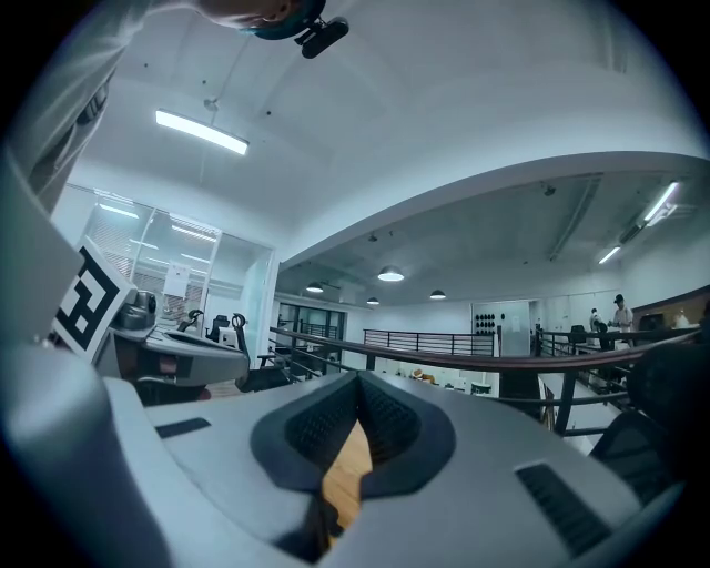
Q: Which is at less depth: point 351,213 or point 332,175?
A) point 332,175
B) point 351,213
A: B
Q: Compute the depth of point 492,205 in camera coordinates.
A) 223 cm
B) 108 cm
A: A
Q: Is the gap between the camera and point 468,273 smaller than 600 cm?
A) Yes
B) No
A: A
